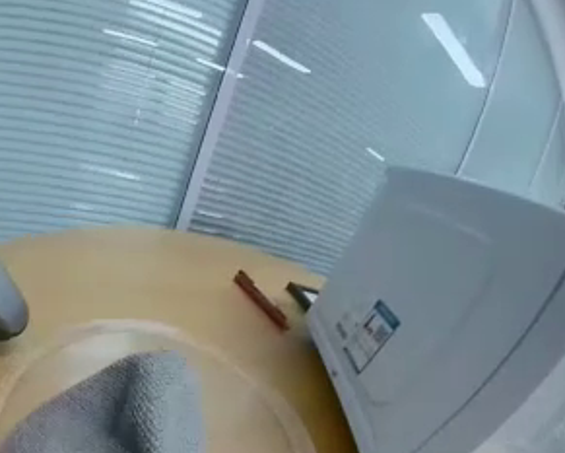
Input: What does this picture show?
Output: A tilted view of a light wooden table with a clear round plate, a reddish-brown stick-like object and a large white box-shaped appliance on it, in front of glass panels with blinds.
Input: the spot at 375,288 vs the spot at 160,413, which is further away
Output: the spot at 375,288
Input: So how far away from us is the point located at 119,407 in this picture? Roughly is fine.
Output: 9cm
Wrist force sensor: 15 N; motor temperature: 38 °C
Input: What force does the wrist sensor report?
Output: 15 N
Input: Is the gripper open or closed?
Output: It can't be clearly told from this photo whether the gripper is open or closed.
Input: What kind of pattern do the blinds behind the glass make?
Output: Horizontal stripes
